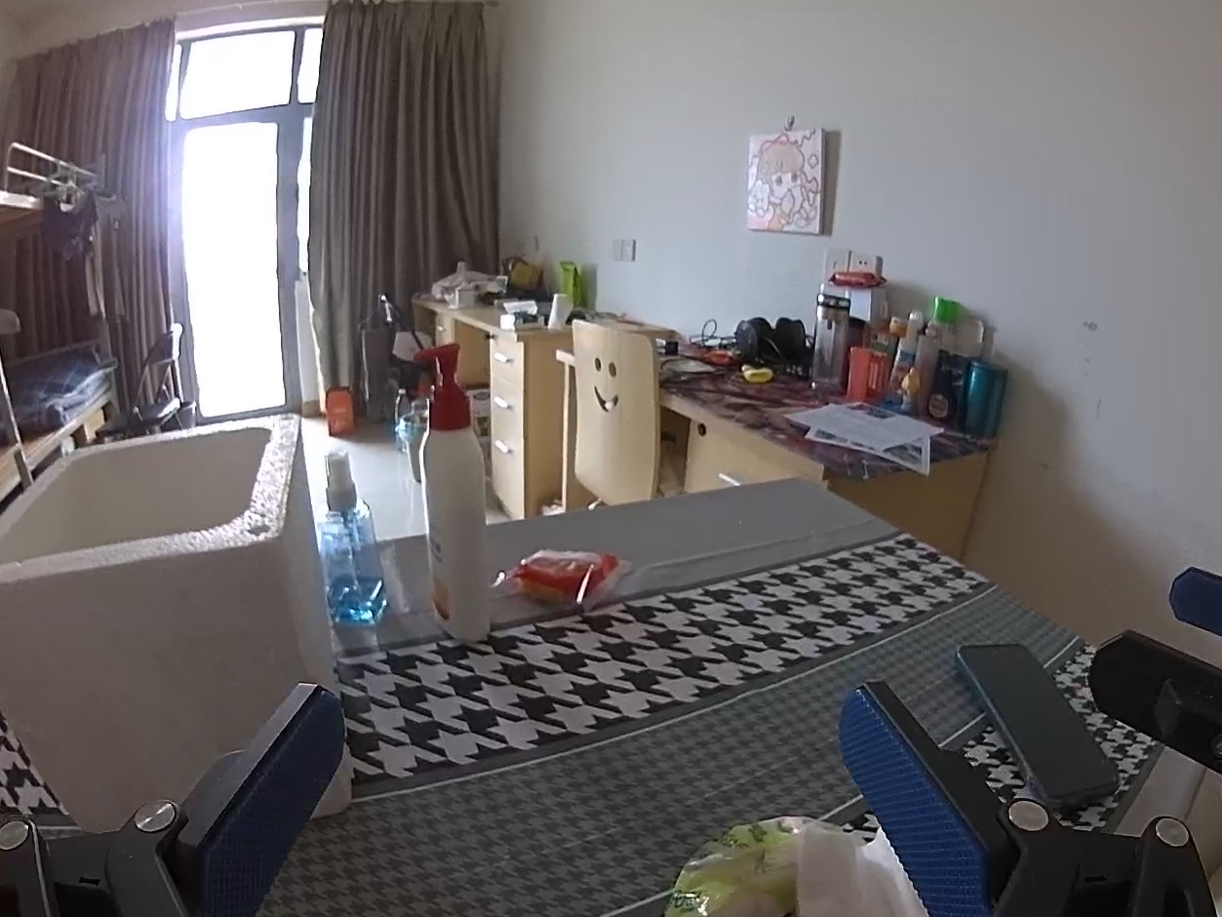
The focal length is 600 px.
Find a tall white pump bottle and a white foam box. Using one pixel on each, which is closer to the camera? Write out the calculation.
Tall white pump bottle: pixel (454, 505), depth ≈ 35.5 cm
White foam box: pixel (147, 615), depth ≈ 17.5 cm
Depths: 17.5 < 35.5
Closer to the camera: white foam box
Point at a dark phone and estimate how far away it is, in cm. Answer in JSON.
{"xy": [1035, 722], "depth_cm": 29.2}
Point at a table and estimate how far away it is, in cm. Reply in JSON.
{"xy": [586, 683], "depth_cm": 36.2}
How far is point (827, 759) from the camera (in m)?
0.301
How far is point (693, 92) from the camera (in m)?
1.590
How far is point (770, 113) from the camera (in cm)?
134.5
